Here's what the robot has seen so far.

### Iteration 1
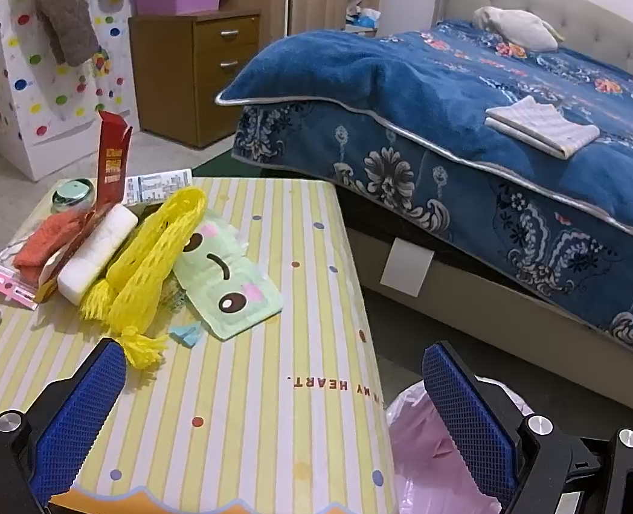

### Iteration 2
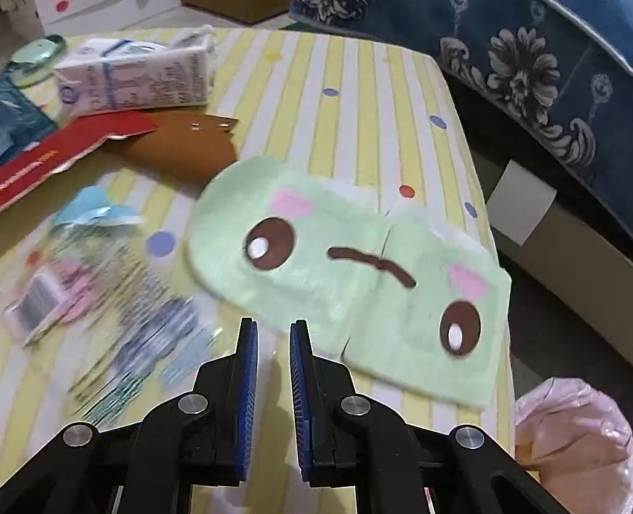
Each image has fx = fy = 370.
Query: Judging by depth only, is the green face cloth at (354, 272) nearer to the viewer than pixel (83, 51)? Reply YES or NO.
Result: YES
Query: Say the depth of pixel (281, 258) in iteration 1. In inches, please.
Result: 17.1
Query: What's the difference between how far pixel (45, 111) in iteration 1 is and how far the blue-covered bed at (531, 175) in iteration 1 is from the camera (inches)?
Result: 26.5
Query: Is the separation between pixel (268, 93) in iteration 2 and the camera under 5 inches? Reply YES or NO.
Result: NO
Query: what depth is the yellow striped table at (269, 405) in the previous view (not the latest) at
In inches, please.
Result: 11.5
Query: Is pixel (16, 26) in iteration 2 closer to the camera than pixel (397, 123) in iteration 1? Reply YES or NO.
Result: NO
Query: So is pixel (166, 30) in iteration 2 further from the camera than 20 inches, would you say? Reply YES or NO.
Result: NO
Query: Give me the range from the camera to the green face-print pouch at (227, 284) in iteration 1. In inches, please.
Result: 15.2
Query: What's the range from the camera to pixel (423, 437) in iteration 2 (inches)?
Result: 2.9
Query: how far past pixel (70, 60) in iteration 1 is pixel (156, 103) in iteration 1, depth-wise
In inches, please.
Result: 19.0
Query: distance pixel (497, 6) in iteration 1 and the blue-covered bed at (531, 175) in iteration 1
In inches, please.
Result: 79.1
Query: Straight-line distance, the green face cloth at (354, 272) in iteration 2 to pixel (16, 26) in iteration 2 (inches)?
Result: 81.8
